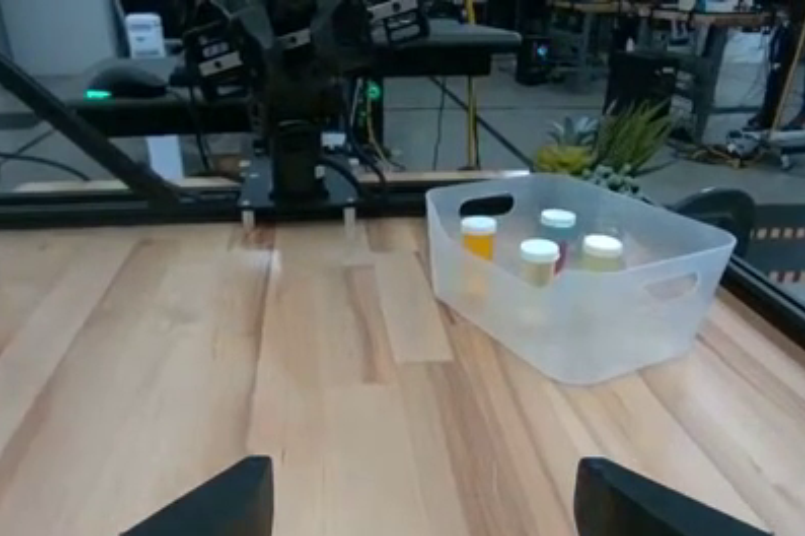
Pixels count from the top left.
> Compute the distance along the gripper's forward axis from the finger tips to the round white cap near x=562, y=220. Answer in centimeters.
About 42.1 centimeters
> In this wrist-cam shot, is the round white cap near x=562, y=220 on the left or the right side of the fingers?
Right
